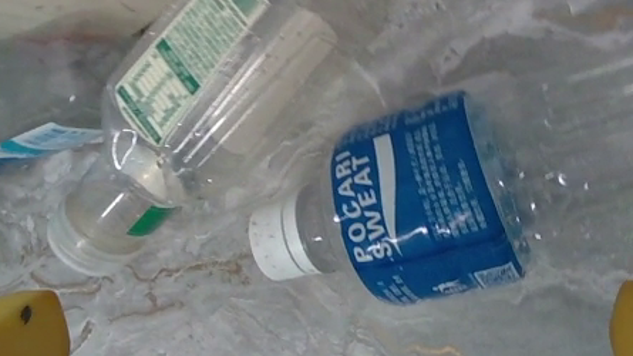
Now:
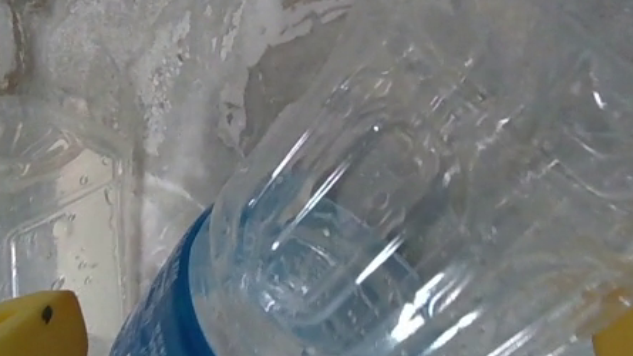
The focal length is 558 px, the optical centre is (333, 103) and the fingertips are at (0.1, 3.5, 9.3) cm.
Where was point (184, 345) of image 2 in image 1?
[465, 135]
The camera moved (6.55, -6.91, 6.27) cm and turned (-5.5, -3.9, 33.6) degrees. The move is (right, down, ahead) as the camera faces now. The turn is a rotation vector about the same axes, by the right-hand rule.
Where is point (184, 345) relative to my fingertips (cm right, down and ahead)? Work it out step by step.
In image 1: (465, 135)
Lens distortion: small
Without the rotation = (465, 135) rotated by (5.5, 3.9, -33.6) degrees = (485, -7)
Parallax in y = -7 - 345 = -352 px
Pixels from centre = -7 - 103 = -110 px
Depth = (focal length * move down - pixels from centre * move ahead) / parallax = (558 * (-6.91) - (-110) * 6.27) / (-352) = (-3855.78 - (-689.7)) / (-352) = -3166.08 / (-352) = 9.0 cm
Right of the camera = (x - centre x) * depth / focal length = (184 - 333) * 9.0 / 558 = -2.4 cm
Down from the camera = (y - centre y) * depth / focal length = (345 - 103) * 9.0 / 558 = 3.9 cm
From the fingertips = (right, down, depth) - fingertips = (-2.4, 3.9, 9.0) - (0.1, 3.5, 9.3) = (-2.5, 0.4, -0.3) cm
Between the fingers? maybe
